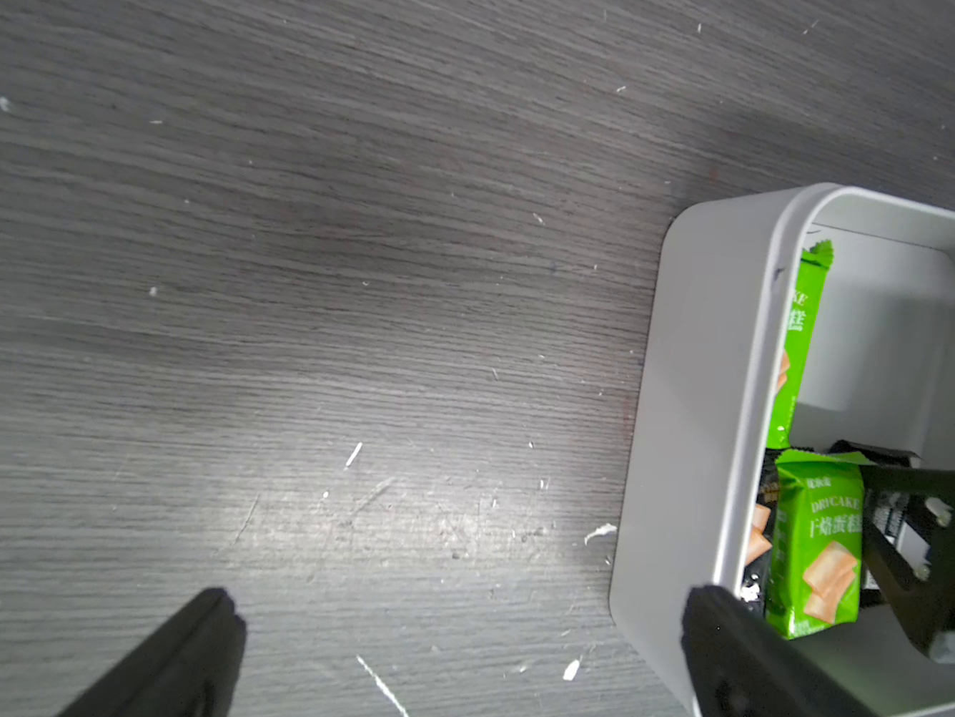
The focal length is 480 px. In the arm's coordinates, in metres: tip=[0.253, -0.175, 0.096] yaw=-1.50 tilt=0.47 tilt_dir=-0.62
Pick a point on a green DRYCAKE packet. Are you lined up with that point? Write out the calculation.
Green DRYCAKE packet: pixel (819, 257)
Where the gripper would land: (374, 472)
Gap right in the picture ≈ 0.164 m
Gap up in the picture ≈ 0.072 m
Picture right, in the arm's axes = (cos(yaw), sin(yaw)) = (cos(-1.50), sin(-1.50)) = (0.071, -0.997)
Picture up, in the arm's axes = (-sin(yaw), cos(yaw)) = (0.997, 0.071)
Move = gap right · picture right + gap up · picture up = 0.164 · (0.071, -0.997) + 0.072 · (0.997, 0.071) = (0.083, -0.158) m
Goal = tip + move = (0.253, -0.175) + (0.083, -0.158) = (0.336, -0.333) m
Distance to move = √(0.083² + (-0.158)²) = 0.178 m
Lined up (within 0.02 m)? 0.178 ≥ 0.02, so no
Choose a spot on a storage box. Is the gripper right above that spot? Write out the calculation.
Storage box: pixel (943, 371)
Where the gripper would land: (374, 472)
Gap right in the picture ≈ 0.293 m
Gap up in the picture ≈ 0.021 m
Picture right, in the arm's axes = (cos(yaw), sin(yaw)) = (cos(-1.50), sin(-1.50)) = (0.071, -0.997)
Picture up, in the arm's axes = (-sin(yaw), cos(yaw)) = (0.997, 0.071)
Move = gap right · picture right + gap up · picture up = 0.293 · (0.071, -0.997) + 0.021 · (0.997, 0.071) = (0.042, -0.291) m
Goal = tip + move = (0.253, -0.175) + (0.042, -0.291) = (0.295, -0.466) m
Distance to move = √(0.042² + (-0.291)²) = 0.294 m
Lined up (within 0.02 m)? 0.294 ≥ 0.02, so no
